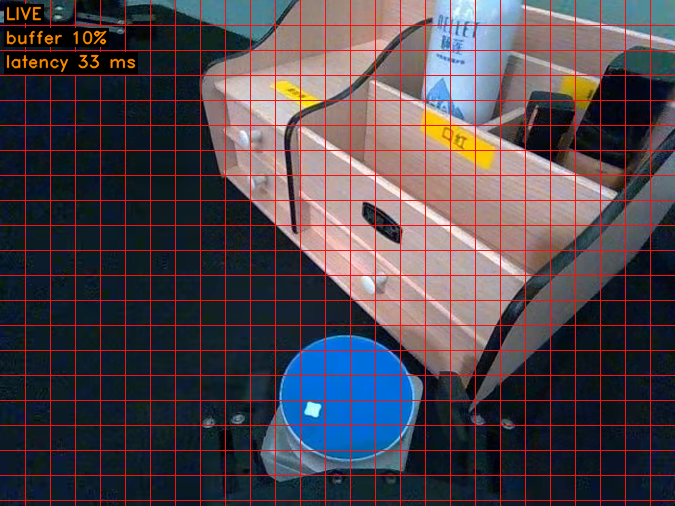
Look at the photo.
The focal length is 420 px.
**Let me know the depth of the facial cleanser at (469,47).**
0.212 meters

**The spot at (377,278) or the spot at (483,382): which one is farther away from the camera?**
the spot at (377,278)

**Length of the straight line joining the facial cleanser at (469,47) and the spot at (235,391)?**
0.220 meters

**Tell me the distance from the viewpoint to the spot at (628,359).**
0.237 meters

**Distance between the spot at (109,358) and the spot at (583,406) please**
0.264 meters

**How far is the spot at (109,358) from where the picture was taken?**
0.239 meters

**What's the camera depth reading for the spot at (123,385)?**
0.228 meters

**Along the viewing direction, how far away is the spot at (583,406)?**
0.217 meters

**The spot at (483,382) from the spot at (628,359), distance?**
0.111 meters

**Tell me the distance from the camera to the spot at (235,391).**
0.226 meters

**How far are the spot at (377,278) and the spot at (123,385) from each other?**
0.154 meters

